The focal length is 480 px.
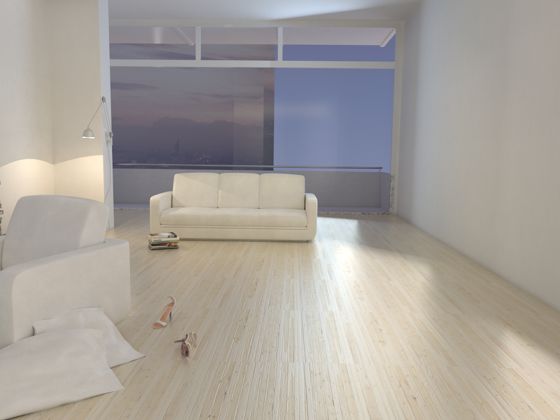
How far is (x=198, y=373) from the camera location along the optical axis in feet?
8.24

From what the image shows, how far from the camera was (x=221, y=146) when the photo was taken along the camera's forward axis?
50.3 ft

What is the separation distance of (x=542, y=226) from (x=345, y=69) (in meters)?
5.95

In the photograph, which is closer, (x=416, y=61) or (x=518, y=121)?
(x=518, y=121)

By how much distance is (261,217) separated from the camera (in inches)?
245

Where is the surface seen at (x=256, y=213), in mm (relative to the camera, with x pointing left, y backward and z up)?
(301, -6282, -46)

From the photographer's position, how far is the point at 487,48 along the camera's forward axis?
503 cm

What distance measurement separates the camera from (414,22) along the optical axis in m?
8.11

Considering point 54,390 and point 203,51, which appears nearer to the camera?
point 54,390

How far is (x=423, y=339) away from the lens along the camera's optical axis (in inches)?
119

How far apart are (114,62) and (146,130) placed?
4.67m

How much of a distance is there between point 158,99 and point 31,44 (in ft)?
25.4

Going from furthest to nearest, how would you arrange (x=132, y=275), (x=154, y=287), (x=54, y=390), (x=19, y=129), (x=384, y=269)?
(x=19, y=129) → (x=384, y=269) → (x=132, y=275) → (x=154, y=287) → (x=54, y=390)

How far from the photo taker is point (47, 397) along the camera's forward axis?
84.5 inches

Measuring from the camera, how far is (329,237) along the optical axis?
22.1 ft

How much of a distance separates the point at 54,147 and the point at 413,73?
5.75 m

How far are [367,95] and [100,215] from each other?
707 cm

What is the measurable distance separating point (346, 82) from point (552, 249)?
6086 mm

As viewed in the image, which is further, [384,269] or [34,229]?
[384,269]

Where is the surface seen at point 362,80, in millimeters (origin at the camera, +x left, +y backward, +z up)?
(-1542, -9085, 2433)

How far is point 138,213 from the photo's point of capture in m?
9.10

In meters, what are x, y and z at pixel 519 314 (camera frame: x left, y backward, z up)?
(-1.74, -3.53, -0.76)

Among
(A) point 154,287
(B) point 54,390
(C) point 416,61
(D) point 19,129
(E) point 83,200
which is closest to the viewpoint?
(B) point 54,390
